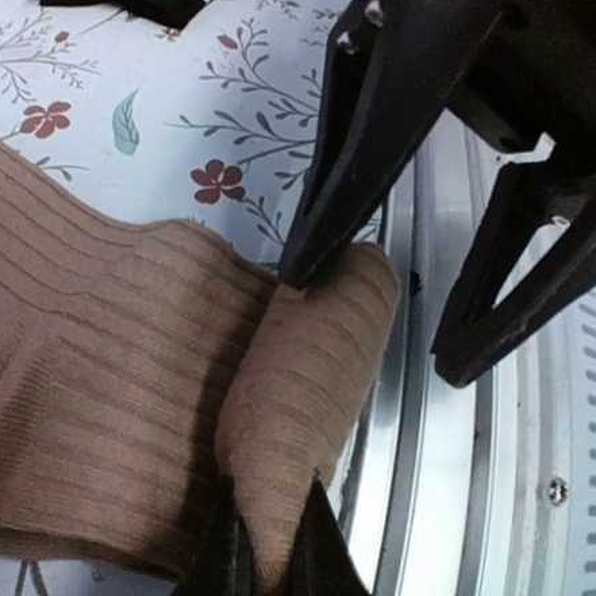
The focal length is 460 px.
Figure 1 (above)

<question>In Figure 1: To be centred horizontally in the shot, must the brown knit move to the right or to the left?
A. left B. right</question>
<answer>B</answer>
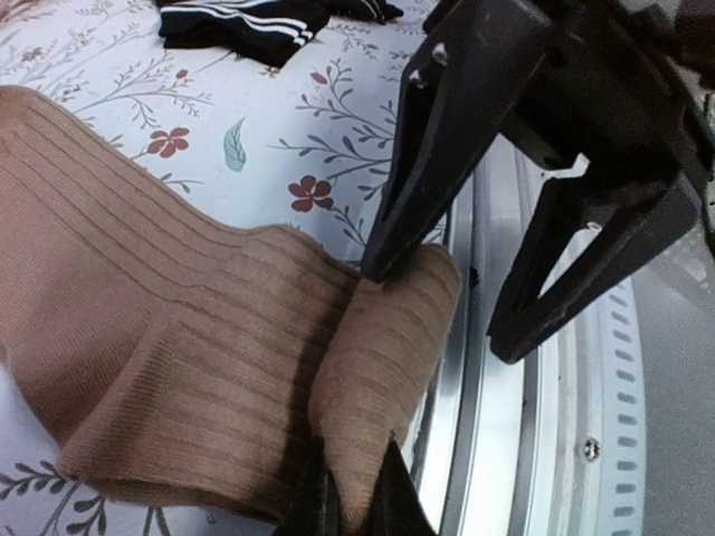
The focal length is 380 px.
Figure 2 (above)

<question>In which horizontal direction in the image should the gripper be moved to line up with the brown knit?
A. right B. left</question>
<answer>B</answer>
